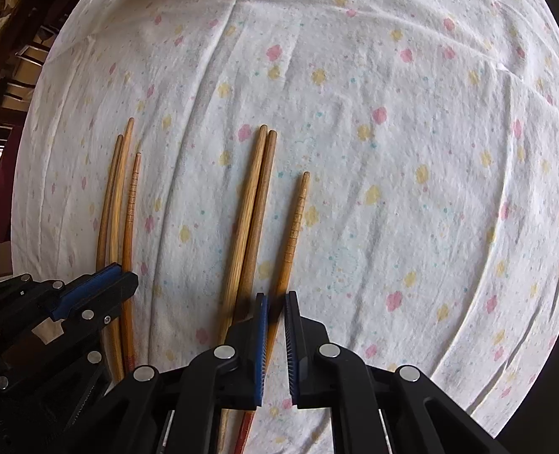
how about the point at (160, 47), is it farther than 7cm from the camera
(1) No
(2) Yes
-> 2
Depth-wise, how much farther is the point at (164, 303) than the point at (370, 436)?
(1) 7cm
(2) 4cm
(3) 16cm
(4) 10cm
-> 4
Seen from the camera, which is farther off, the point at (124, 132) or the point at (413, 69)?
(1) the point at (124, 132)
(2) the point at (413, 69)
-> 1
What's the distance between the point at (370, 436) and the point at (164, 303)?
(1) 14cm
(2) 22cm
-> 1
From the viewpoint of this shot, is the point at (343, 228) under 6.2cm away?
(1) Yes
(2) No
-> 2
